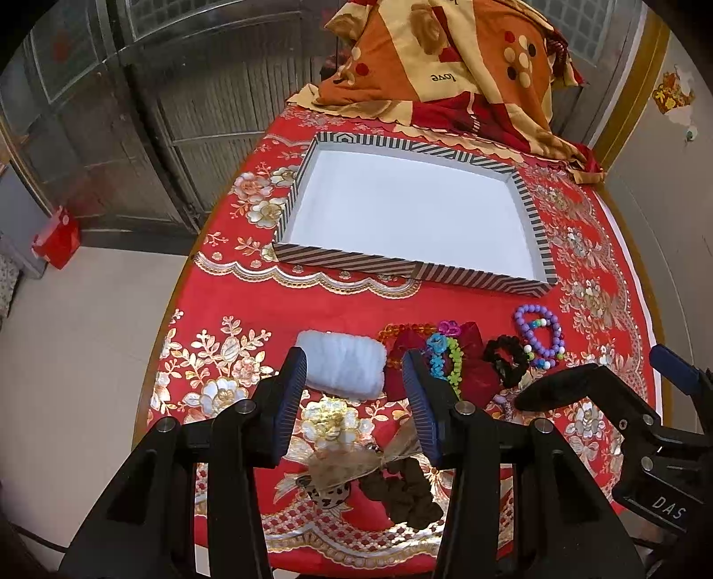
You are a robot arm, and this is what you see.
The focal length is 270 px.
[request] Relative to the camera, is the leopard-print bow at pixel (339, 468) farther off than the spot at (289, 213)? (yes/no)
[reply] no
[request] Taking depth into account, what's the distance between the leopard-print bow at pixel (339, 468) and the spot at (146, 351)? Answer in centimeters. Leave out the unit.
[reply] 132.0
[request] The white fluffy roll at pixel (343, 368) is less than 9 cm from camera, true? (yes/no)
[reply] no
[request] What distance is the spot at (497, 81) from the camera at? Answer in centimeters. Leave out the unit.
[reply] 40.9
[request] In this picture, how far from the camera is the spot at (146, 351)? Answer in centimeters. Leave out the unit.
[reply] 103.7
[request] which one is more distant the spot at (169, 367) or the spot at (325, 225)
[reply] spot at (325, 225)
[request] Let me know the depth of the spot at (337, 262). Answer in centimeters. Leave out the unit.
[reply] 28.2
